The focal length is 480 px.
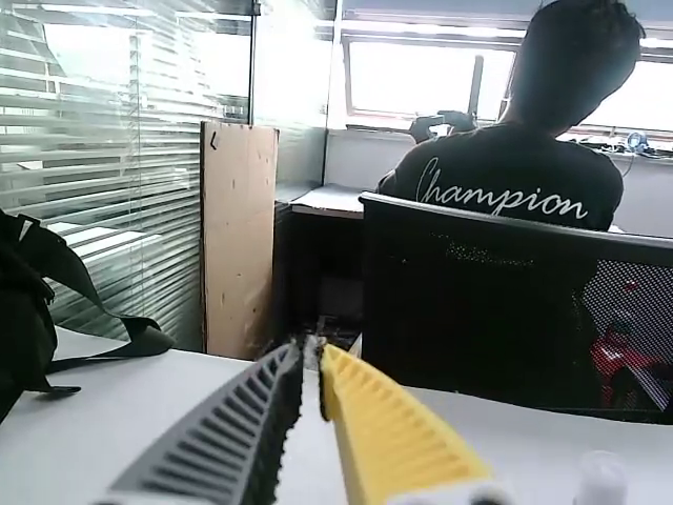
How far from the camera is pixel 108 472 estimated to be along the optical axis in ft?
1.01

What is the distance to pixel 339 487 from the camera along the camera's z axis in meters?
0.32

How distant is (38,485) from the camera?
28.8cm

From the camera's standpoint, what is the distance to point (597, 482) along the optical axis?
0.35 metres
